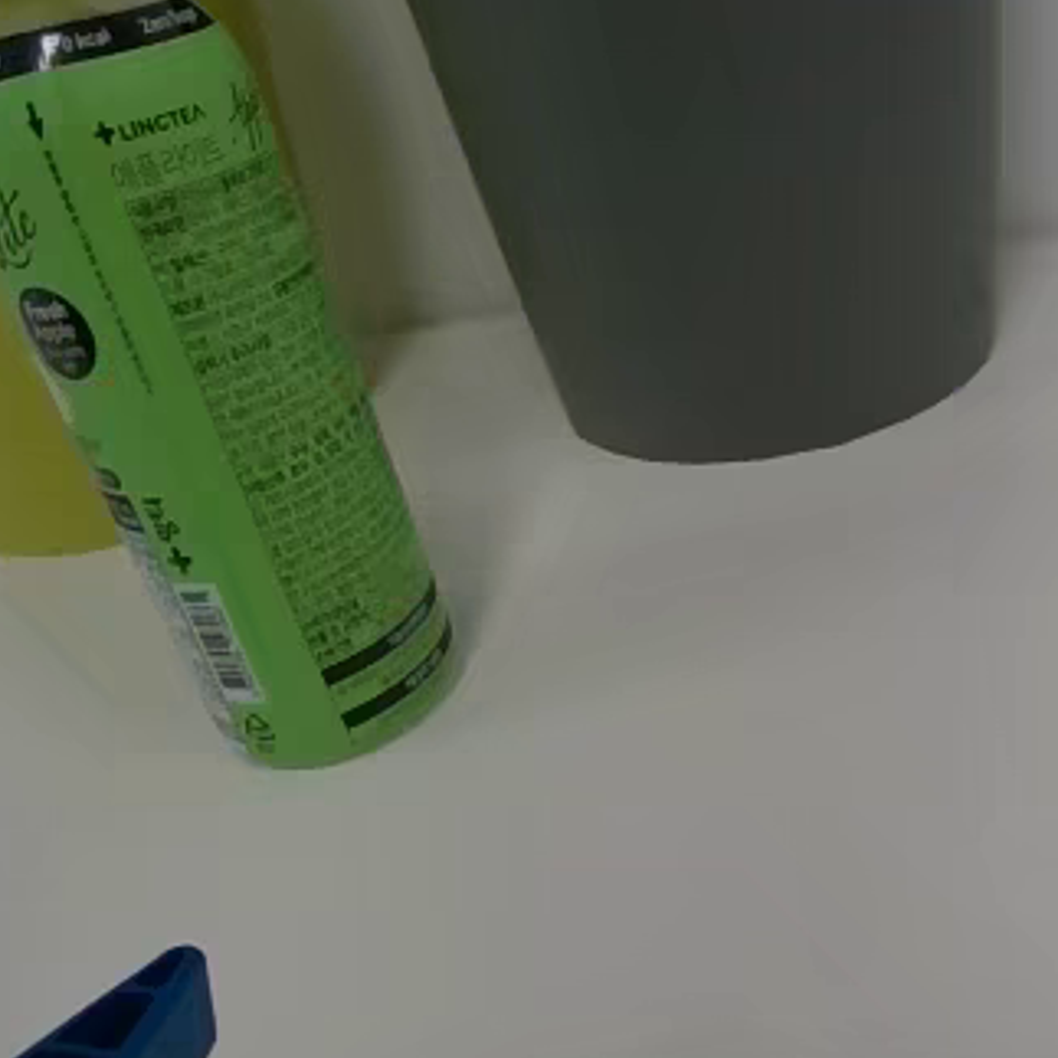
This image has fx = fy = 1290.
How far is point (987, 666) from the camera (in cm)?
29.4
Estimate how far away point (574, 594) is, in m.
0.359
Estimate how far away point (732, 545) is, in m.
0.365
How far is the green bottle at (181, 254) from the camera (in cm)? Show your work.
True span: about 6.1 cm
Edges: (23, 326), (300, 200)
Span in the image = sqrt((300 - 23)^2 + (326 - 200)^2) = 304 px
Depth = focal length * true span / span in the image = 1290 * 6.1 / 304 = 25.9 cm
